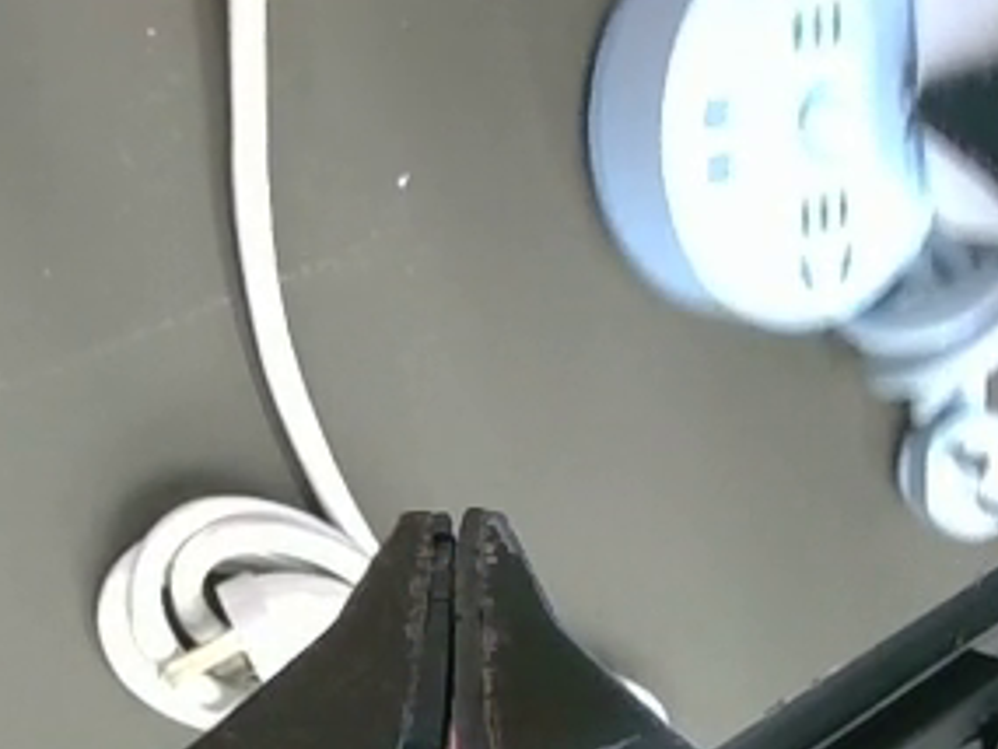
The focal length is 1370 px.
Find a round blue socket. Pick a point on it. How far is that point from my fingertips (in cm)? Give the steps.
Where the fingertips would meet: at (454, 546), depth ≈ 14.9 cm
Round blue socket: at (758, 159), depth ≈ 32.6 cm
Ahead = object depth - fingertip depth = 32.6 - 14.9 = 17.7 cm
Right of the fingertips ≈ 7.4 cm
Down from the fingertips ≈ -6.9 cm
Distance = sqrt(ahead^2 + right^2 + down^2) = sqrt(17.7^2 + 7.4^2 + (-6.9)^2) = 20.4 cm
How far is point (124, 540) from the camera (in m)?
0.298
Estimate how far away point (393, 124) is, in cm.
31.0
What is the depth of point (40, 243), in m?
0.276
